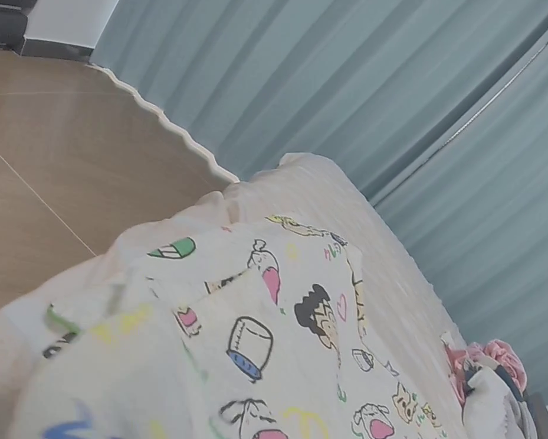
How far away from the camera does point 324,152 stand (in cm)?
150.9

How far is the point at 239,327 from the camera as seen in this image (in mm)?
151

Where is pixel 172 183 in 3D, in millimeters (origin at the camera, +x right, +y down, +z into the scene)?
(-384, -150, 1167)

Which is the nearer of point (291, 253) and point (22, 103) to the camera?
point (291, 253)

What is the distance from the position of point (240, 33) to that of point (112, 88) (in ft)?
2.35

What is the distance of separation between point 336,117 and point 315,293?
1350 mm

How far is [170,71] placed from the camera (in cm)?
155.0

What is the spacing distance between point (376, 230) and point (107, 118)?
112.1 centimetres

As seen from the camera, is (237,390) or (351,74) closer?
(237,390)

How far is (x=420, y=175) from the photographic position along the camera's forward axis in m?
1.41

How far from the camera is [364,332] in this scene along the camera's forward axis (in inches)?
11.86

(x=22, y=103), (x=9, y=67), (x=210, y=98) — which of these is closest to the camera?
(x=22, y=103)

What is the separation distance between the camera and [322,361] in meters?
0.19

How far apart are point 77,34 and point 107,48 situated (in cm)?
21.6

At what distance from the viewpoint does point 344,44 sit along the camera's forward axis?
1.36 metres

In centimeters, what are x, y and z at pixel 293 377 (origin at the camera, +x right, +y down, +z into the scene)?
(1.4, 8.3, 15.5)

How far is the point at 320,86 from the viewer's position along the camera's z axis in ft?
4.72

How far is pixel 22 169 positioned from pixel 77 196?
17.1 cm

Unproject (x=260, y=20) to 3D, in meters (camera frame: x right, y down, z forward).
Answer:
(-0.007, -0.932, 1.394)

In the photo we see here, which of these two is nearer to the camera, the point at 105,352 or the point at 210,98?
the point at 105,352

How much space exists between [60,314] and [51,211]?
0.69m

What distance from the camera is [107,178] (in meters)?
0.88

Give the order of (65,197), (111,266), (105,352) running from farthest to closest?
(65,197)
(111,266)
(105,352)
